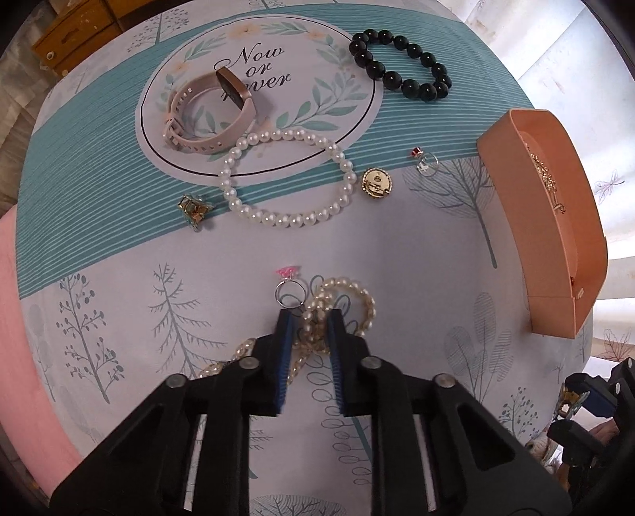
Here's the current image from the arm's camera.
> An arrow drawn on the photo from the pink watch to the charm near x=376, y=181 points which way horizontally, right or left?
Right
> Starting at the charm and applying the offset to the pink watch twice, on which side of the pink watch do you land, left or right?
Left
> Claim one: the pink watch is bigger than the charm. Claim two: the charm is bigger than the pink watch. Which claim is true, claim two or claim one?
Claim one
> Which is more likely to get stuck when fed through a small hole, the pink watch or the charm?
The pink watch
